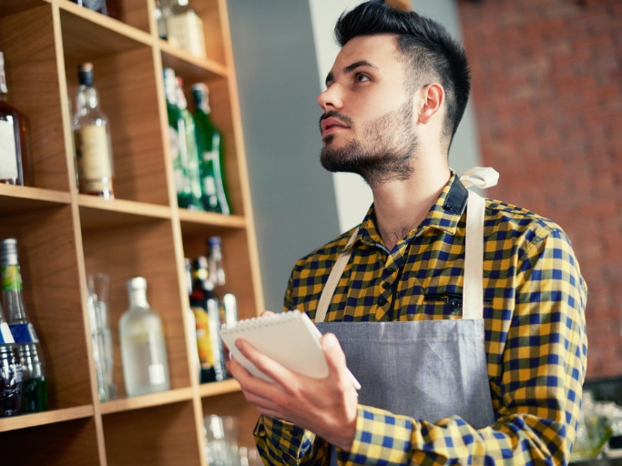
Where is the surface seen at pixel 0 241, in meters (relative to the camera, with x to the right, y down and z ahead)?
(-0.63, 0.02, 1.44)

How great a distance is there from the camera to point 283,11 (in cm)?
205

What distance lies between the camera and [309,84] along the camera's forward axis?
6.62 ft

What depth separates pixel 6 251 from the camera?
141cm

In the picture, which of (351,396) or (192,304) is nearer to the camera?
(351,396)

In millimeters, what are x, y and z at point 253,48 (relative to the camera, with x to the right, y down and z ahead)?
(-172, -554, 2138)

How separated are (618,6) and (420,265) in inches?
114

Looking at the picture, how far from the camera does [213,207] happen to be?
2.10 m

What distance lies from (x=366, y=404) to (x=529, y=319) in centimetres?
29

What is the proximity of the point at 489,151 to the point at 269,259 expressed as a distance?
1913mm

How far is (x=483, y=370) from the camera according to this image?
110 centimetres

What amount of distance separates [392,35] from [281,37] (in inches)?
26.5

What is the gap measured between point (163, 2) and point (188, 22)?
10cm

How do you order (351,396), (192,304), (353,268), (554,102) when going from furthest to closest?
(554,102)
(192,304)
(353,268)
(351,396)

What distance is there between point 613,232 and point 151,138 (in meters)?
2.50

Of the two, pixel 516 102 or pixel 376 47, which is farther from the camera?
pixel 516 102

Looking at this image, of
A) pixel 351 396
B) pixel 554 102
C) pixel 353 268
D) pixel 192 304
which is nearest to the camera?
pixel 351 396

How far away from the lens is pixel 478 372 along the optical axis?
1096mm

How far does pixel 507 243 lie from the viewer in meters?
1.14

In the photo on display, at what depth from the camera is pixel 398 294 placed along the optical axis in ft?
4.08

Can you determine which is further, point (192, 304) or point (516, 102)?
point (516, 102)

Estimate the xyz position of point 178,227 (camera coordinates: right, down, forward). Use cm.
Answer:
(-34, -2, 184)

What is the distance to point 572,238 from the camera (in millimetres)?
3492
